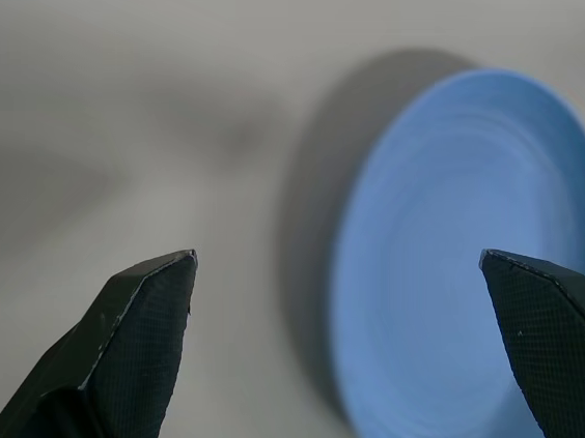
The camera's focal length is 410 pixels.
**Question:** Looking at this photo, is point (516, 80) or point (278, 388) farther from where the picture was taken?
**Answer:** Point (516, 80).

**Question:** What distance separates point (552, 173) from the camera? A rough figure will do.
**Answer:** 22 centimetres.

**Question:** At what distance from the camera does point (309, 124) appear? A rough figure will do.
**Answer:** 15 centimetres.

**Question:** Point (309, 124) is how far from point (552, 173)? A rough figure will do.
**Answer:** 15 centimetres.

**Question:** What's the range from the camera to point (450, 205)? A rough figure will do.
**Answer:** 19 centimetres.

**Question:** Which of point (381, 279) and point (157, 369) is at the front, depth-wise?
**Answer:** Point (157, 369).

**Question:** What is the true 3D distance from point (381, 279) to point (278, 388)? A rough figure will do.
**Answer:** 6 centimetres.

